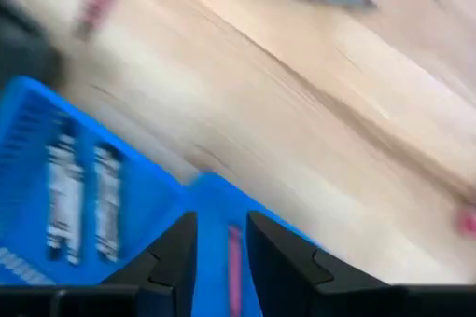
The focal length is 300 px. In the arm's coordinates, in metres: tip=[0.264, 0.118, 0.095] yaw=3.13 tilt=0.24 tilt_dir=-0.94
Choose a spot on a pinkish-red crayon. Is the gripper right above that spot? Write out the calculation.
Pinkish-red crayon: pixel (234, 266)
Where the gripper would land: (233, 172)
Gap right in the image ≈ 0.003 m
Gap up in the image ≈ -0.069 m
Image right, in the arm's axes = (cos(yaw), sin(yaw)) = (cos(3.13), sin(3.13)) = (-1.000, 0.012)
Image up, in the arm's axes = (-sin(yaw), cos(yaw)) = (-0.012, -1.000)
Move = gap right · image right + gap up · image up = 0.003 · (-1.000, 0.012) + (-0.069) · (-0.012, -1.000) = (-0.002, 0.069) m
Goal = tip + move = (0.264, 0.118) + (-0.002, 0.069) = (0.262, 0.187) m
Length of the move = √((-0.002)² + 0.069²) = 0.069 m
Lined up (within 0.02 m)? 0.069 ≥ 0.02, so no
